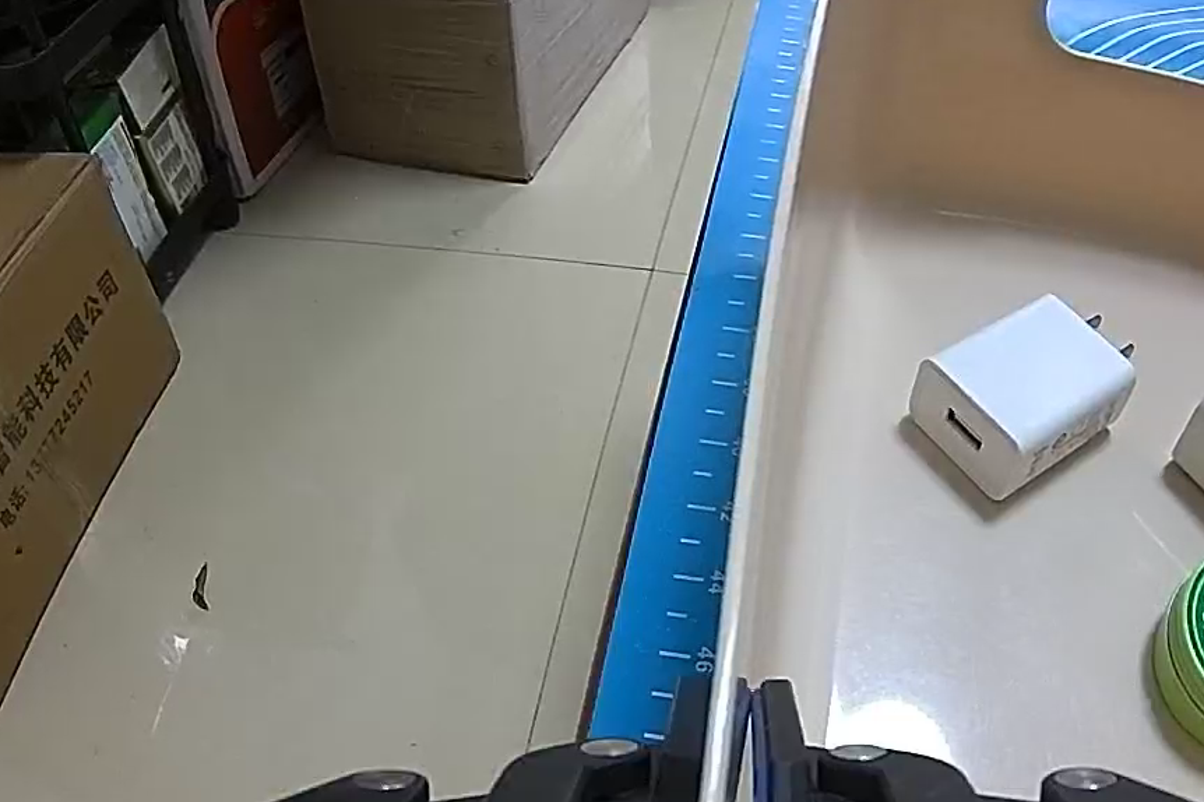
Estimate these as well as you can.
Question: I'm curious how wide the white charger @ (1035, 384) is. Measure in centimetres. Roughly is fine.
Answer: Close to 4 cm.

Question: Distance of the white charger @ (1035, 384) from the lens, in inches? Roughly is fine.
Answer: It's roughly 9 in from the lens.

